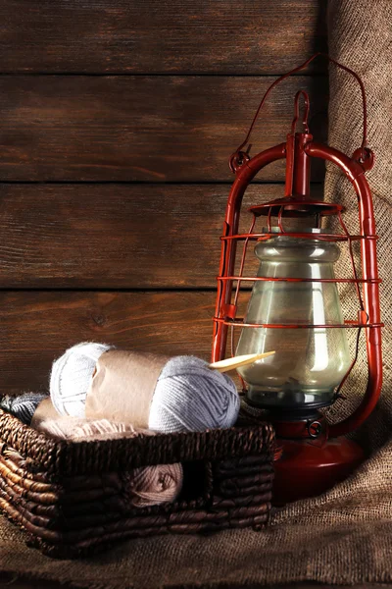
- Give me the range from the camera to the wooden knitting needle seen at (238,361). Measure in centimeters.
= 74.2
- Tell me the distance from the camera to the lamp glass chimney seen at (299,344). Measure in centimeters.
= 80.8
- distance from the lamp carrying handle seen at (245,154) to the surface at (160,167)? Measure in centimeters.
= 10.6
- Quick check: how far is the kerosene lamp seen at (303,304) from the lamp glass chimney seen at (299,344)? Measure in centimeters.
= 3.3
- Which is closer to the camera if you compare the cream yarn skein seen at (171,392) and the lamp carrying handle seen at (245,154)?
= cream yarn skein
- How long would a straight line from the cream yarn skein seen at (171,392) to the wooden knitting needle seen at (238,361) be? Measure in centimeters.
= 6.3
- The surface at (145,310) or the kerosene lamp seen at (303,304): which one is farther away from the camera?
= surface at (145,310)
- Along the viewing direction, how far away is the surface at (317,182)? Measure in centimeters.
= 95.1
